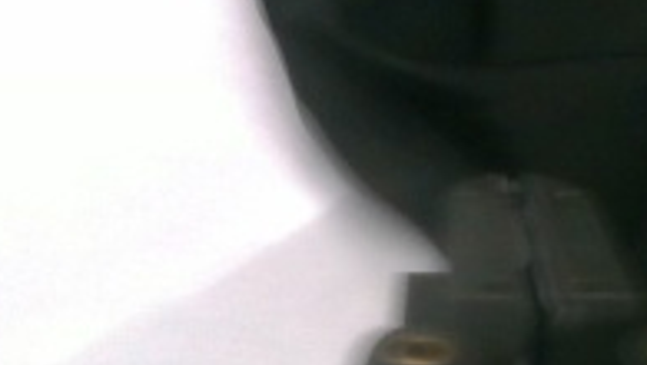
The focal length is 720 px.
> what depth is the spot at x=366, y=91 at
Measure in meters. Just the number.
0.106
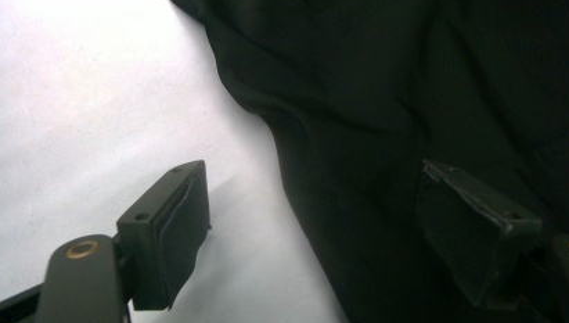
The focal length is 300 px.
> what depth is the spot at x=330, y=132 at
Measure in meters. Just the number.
0.108
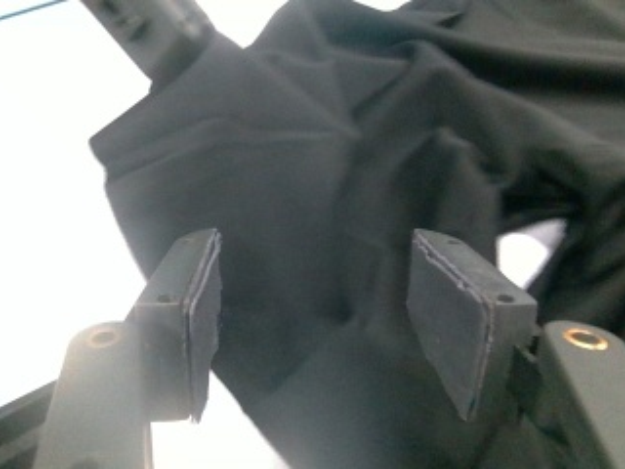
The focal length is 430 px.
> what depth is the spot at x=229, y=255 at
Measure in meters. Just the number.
0.134
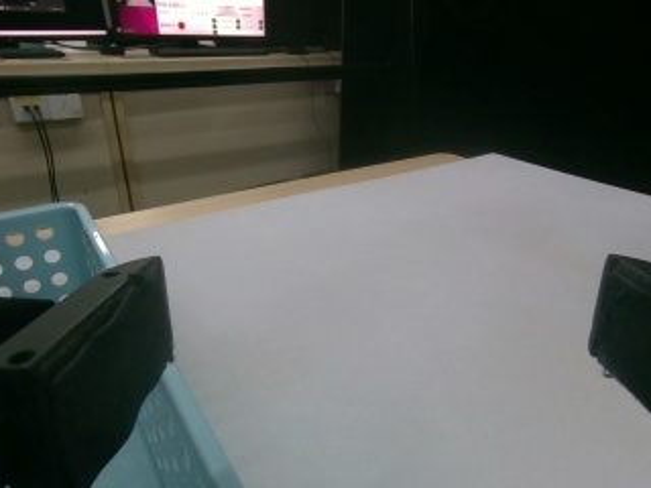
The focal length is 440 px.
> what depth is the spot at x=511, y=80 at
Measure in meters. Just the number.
1.179
